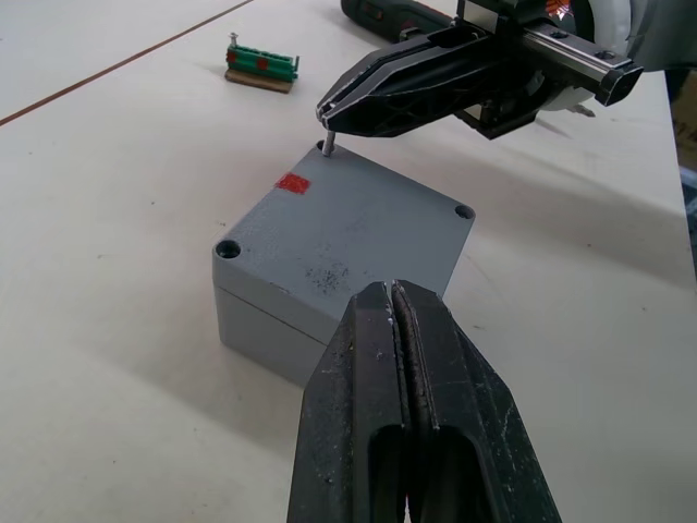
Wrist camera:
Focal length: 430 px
the depth at point (190, 340), in millimetres? Number only.

171

So which is further, point (566, 266) or the small metal screw at (326, 143)?

point (566, 266)

Along the viewing direction, how far away is the lid at (349, 230), in millimetres? Number only.

150

